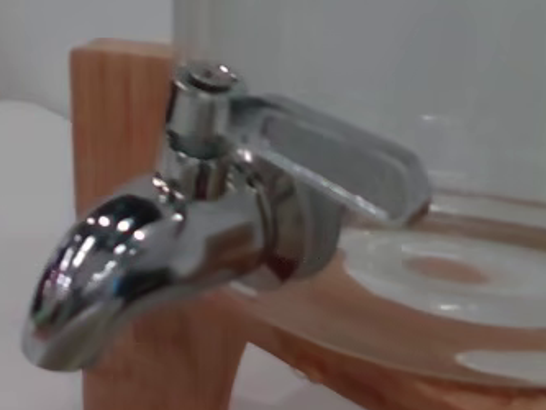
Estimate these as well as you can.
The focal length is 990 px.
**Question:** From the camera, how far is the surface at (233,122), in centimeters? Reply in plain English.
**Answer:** Depth: 17 cm.

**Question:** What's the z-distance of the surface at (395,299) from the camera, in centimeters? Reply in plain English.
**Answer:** The surface at (395,299) sits about 23 cm away.

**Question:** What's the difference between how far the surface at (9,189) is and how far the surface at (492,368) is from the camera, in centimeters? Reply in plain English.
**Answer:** 36 cm behind.

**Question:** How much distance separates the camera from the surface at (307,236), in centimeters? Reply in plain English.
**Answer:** Roughly 20 cm from the viewpoint.

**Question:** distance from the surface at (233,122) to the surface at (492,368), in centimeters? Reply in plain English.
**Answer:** About 8 cm, straight-line.

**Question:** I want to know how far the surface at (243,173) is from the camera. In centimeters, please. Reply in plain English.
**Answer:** Looks like 19 cm.

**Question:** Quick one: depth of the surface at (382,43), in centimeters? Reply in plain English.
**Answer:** Roughly 21 cm.

